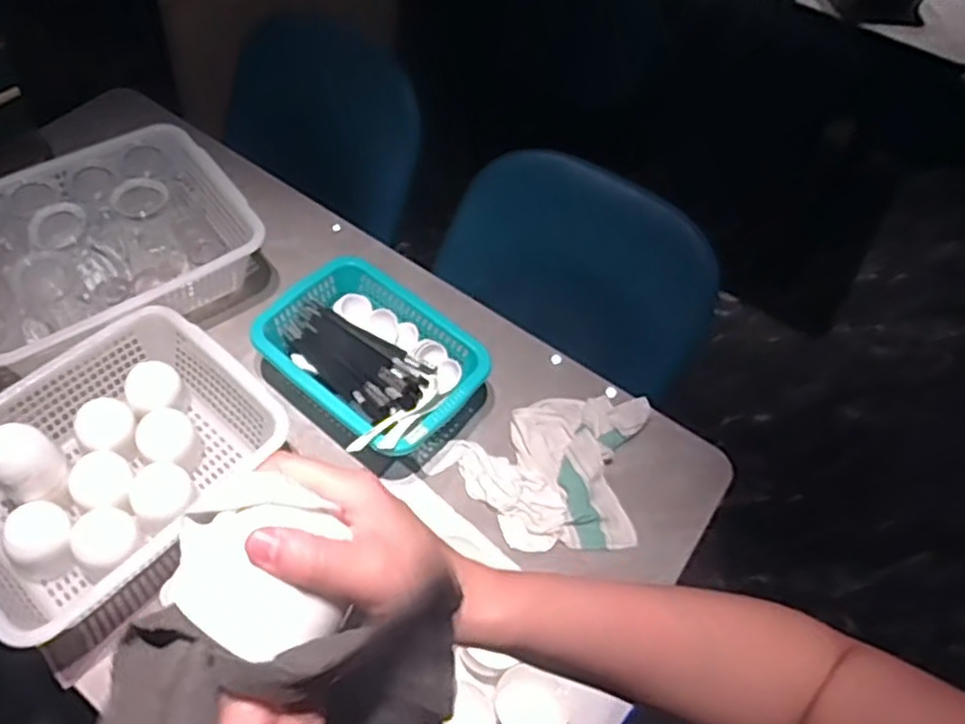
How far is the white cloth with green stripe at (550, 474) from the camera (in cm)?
90.4
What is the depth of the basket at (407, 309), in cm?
93.8
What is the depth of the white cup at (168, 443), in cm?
88.3
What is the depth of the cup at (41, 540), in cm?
78.2
